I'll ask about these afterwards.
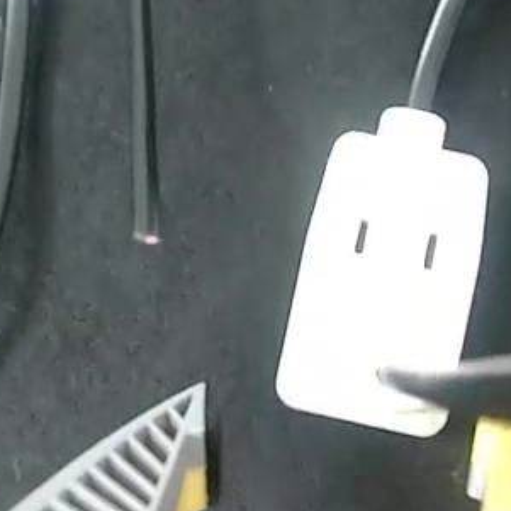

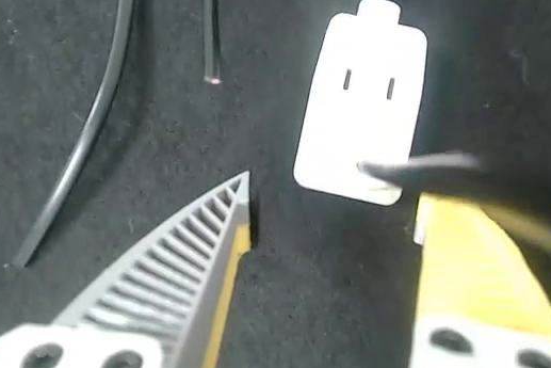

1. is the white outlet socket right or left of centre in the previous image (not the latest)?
right
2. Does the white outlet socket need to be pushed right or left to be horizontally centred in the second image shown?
left
